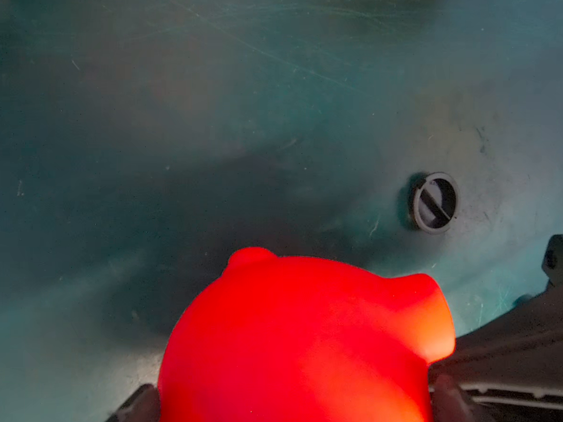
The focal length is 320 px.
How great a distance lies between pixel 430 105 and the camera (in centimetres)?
18.1

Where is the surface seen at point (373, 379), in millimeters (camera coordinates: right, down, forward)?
(24, 40, 83)

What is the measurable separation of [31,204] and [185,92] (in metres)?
0.07

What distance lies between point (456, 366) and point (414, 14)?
165 millimetres

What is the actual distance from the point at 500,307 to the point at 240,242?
0.20 metres

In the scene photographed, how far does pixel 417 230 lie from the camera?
7.60 inches

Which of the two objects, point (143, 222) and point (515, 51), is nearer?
point (143, 222)

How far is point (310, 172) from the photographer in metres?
0.17

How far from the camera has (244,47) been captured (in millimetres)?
146

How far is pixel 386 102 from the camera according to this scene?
172 millimetres

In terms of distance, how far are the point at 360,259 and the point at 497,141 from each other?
4.67 inches

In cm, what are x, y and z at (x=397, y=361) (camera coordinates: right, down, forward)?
(3.1, 3.8, 8.7)

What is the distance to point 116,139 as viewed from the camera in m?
0.14

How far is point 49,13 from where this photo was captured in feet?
0.41

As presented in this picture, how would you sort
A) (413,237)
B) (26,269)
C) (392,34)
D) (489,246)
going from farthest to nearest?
(489,246), (413,237), (392,34), (26,269)

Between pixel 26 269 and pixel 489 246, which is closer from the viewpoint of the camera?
pixel 26 269

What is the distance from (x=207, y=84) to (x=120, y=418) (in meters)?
0.12

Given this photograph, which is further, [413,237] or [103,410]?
[413,237]

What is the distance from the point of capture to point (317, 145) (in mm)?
164

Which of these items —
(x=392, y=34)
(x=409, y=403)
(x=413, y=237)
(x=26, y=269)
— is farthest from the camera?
(x=413, y=237)

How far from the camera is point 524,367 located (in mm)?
112

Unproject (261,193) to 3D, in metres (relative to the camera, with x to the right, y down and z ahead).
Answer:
(-0.010, -0.009, 0.160)

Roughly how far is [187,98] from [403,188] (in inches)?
5.00
